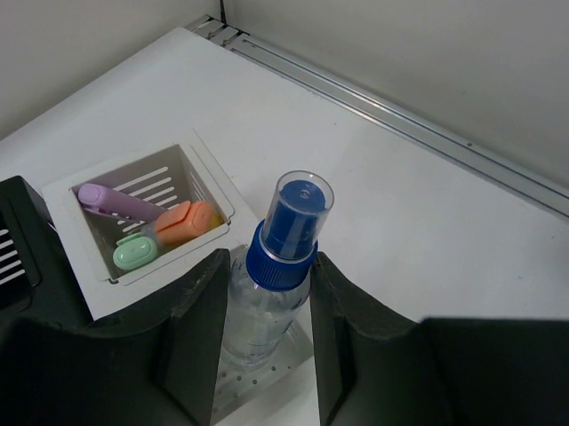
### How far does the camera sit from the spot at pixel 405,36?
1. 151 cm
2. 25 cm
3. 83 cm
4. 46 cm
4. 46 cm

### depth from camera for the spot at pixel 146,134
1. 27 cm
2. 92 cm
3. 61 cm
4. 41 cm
4. 41 cm

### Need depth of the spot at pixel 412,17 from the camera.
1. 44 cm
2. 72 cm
1. 44 cm

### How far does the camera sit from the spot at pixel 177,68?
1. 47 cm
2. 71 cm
1. 47 cm

